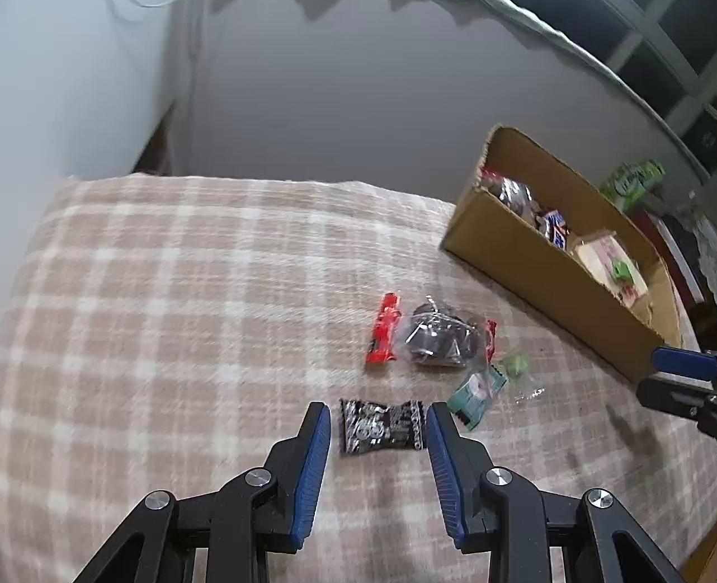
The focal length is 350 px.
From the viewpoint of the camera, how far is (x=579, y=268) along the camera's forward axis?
0.205 metres

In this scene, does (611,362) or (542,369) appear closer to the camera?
(542,369)

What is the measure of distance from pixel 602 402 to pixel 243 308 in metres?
0.289

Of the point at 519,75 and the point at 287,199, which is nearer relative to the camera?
the point at 287,199

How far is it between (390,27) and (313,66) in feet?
0.501

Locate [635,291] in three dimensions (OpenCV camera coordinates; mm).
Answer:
(272, -7, 260)

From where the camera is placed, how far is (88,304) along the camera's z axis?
0.162 m

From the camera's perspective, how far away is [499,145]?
1.067ft

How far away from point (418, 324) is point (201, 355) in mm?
123

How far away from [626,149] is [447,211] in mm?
824

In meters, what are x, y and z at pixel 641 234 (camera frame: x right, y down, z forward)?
(0.329, -0.077, 0.300)

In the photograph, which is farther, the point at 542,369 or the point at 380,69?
the point at 380,69

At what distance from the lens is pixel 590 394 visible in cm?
22.9

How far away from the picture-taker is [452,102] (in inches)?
23.87

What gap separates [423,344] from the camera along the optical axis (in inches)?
7.25

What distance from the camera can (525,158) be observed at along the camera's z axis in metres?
0.323

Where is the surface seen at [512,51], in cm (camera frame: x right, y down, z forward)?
(28.3, -47.3, 49.7)

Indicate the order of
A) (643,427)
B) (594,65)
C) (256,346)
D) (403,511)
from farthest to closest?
(594,65) > (643,427) > (256,346) > (403,511)

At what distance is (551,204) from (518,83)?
1.353 feet

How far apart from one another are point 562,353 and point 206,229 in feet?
0.936

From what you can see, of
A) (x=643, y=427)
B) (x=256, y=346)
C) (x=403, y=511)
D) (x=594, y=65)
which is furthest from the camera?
(x=594, y=65)

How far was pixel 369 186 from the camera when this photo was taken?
283 millimetres

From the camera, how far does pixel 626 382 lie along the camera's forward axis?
9.88 inches
